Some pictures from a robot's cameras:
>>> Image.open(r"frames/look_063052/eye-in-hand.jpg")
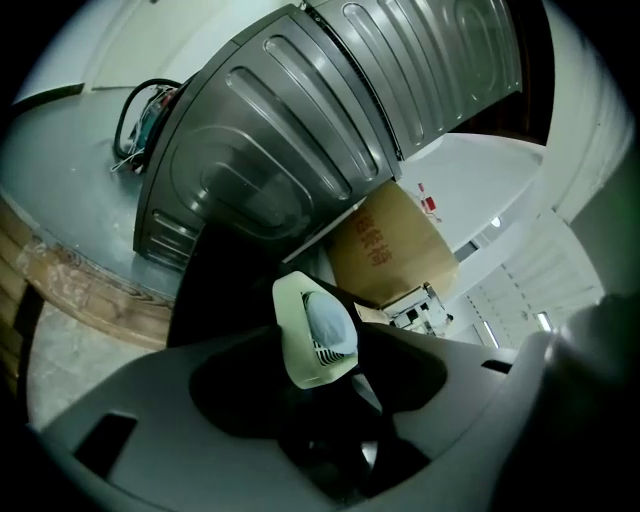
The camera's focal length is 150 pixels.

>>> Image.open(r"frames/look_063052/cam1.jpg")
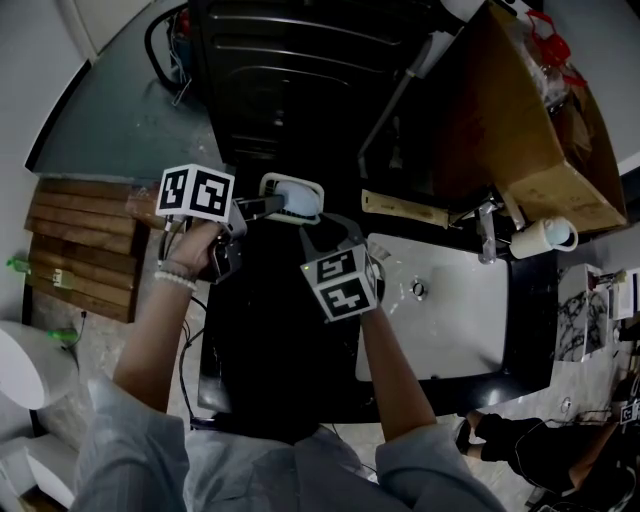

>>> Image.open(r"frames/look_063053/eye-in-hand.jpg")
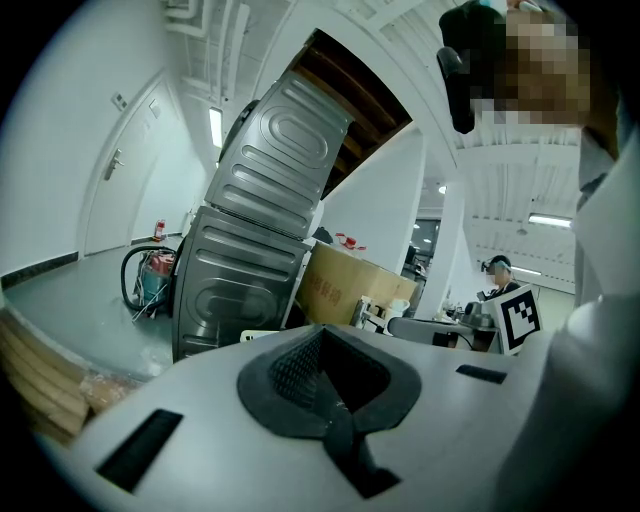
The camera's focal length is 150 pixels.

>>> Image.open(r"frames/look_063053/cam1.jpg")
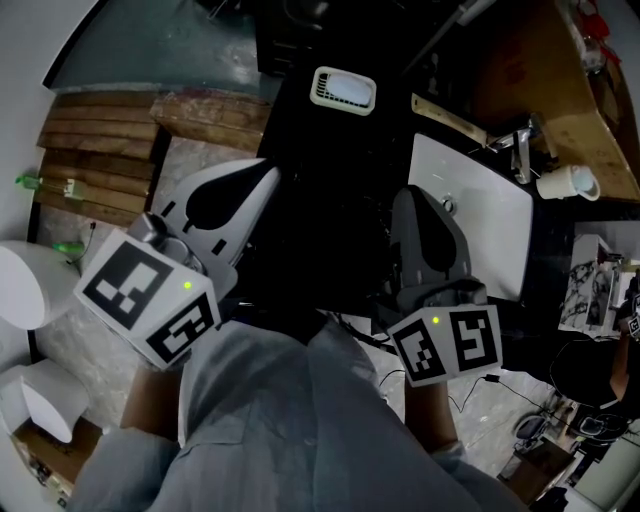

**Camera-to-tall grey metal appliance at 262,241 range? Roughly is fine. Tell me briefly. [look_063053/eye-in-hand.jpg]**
Its depth is about 63 centimetres.

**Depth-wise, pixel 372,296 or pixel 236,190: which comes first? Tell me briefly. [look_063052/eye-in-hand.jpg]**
Pixel 236,190 is in front.

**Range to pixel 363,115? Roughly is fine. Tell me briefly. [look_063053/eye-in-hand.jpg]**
Somewhere near 132 centimetres.

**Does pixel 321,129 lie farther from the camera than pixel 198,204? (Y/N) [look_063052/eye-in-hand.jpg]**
N

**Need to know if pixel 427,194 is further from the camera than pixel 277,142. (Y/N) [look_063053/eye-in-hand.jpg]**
Y

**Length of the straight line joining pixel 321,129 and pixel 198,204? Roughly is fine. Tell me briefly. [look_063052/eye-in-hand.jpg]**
Straight line: 36 centimetres.

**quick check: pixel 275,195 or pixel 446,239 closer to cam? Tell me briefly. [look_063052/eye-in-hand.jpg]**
Pixel 275,195 is closest.

